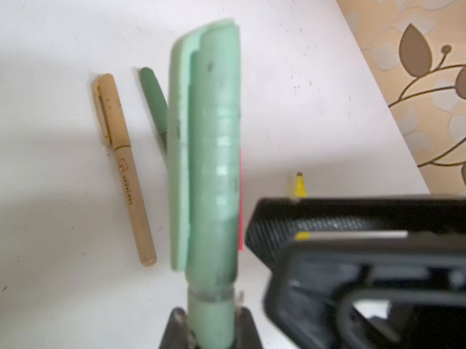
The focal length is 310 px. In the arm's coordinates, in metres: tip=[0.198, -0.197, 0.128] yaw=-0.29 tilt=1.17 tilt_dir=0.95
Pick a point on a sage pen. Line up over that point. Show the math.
Sage pen: at (210, 301)
Going straight down, the gripper lands at: (85, 344)
Offset right in the image ≈ -0.011 m (measured parallel to the ground, though from here the point appears right of the landing spot)
Offset up in the image ≈ 0.004 m
Image right, in the arm's axes = (cos(yaw), sin(yaw)) = (cos(-0.29), sin(-0.29)) = (0.958, -0.286)
Image up, in the arm's axes = (-sin(yaw), cos(yaw)) = (0.286, 0.958)
Move = offset right * image right + offset up * image up = -0.011 * (0.958, -0.286) + 0.004 * (0.286, 0.958) = (-0.009, 0.007) m
Goal = tip + move = (0.198, -0.197) + (-0.009, 0.007) = (0.189, -0.190) m
Length of the move = sqrt((-0.009)^2 + 0.007^2) = 0.011 m
Lined up already (within 0.02 m)? 0.011 < 0.02, so yes
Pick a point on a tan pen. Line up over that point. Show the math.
Tan pen: at (125, 171)
Going straight down, the gripper lands at: (85, 344)
Offset right in the image ≈ 0.002 m
Offset up in the image ≈ 0.098 m
Image right, in the arm's axes = (cos(yaw), sin(yaw)) = (cos(-0.29), sin(-0.29)) = (0.958, -0.286)
Image up, in the arm's axes = (-sin(yaw), cos(yaw)) = (0.286, 0.958)
Move = offset right * image right + offset up * image up = 0.002 * (0.958, -0.286) + 0.098 * (0.286, 0.958) = (0.030, 0.093) m
Goal = tip + move = (0.198, -0.197) + (0.030, 0.093) = (0.228, -0.104) m
Length of the move = sqrt(0.030^2 + 0.093^2) = 0.098 m
Lined up already (within 0.02 m)? 0.098 >= 0.02, so no
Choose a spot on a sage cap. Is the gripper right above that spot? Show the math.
Sage cap: at (207, 143)
Going straight down, the gripper lands at: (85, 344)
Offset right in the image ≈ -0.026 m (measured parallel to the ground, though from here the point appears right of the landing spot)
Offset up in the image ≈ 0.035 m
Image right, in the arm's axes = (cos(yaw), sin(yaw)) = (cos(-0.29), sin(-0.29)) = (0.958, -0.286)
Image up, in the arm's axes = (-sin(yaw), cos(yaw)) = (0.286, 0.958)
Move = offset right * image right + offset up * image up = -0.026 * (0.958, -0.286) + 0.035 * (0.286, 0.958) = (-0.015, 0.041) m
Goal = tip + move = (0.198, -0.197) + (-0.015, 0.041) = (0.183, -0.156) m
Length of the move = sqrt((-0.015)^2 + 0.041^2) = 0.044 m
Lined up (within 0.02 m)? 0.044 >= 0.02, so no
